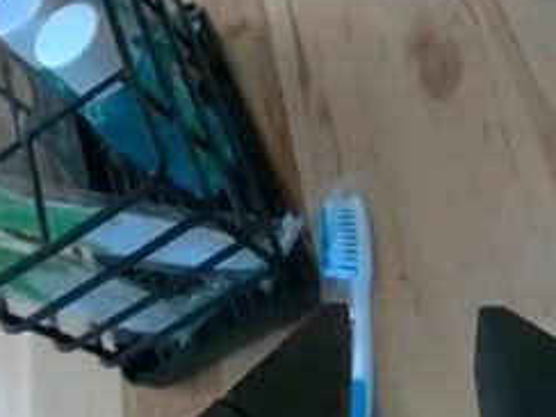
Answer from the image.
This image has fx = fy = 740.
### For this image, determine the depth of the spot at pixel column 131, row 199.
20.2 centimeters

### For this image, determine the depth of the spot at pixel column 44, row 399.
30.5 centimeters

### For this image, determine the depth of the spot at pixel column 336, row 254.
25.7 centimeters

